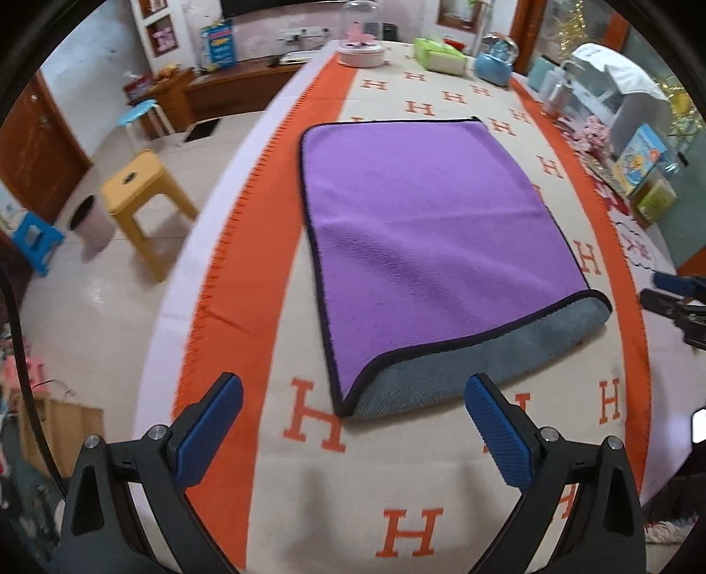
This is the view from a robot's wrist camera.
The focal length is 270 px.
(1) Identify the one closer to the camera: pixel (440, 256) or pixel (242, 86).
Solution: pixel (440, 256)
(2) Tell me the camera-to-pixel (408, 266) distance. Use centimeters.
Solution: 22.1 cm
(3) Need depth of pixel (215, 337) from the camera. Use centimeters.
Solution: 20.1 cm
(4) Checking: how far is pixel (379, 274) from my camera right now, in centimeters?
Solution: 21.9 cm
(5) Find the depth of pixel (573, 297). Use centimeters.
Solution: 20.3 cm
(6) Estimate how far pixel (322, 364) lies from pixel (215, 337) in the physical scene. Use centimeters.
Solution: 9.1 cm
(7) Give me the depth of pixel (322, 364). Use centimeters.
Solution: 19.5 cm
